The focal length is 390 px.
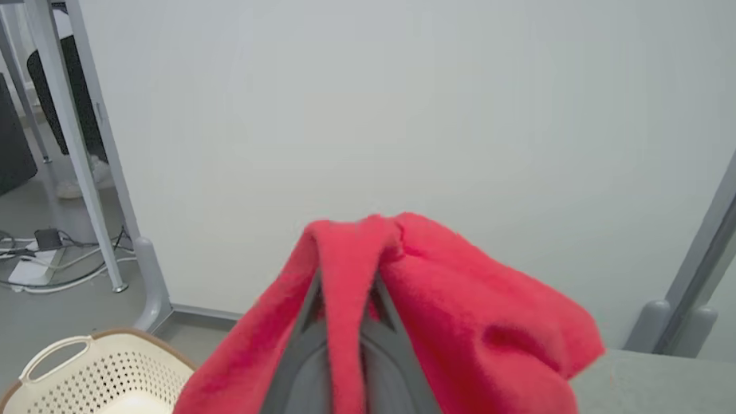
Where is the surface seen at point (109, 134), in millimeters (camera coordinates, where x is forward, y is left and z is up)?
(707, 471, 133)

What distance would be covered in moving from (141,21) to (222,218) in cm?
34.4

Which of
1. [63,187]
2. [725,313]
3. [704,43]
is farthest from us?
[63,187]

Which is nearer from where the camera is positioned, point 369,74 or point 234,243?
point 369,74

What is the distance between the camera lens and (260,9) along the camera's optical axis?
58.0 cm

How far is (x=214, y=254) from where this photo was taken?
784 millimetres

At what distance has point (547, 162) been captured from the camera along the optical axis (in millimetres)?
594

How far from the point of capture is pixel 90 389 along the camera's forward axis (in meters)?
0.657

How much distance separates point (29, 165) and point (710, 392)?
259.3 cm

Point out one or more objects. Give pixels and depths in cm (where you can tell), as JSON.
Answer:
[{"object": "red garment", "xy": [482, 347]}, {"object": "white panel", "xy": [403, 99], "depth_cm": 59.5}, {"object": "cream perforated basket", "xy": [116, 383], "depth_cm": 68.8}]

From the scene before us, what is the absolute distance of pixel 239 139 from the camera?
66.9cm

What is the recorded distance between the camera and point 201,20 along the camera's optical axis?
60.1 cm

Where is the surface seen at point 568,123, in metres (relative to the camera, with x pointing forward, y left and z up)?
(0.568, -0.282, 0.117)

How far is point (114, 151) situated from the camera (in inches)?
28.42

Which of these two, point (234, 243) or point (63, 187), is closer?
point (234, 243)

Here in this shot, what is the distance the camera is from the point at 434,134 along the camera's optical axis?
0.608 meters

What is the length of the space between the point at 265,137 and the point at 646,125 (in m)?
0.561

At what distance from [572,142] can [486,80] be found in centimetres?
15.4
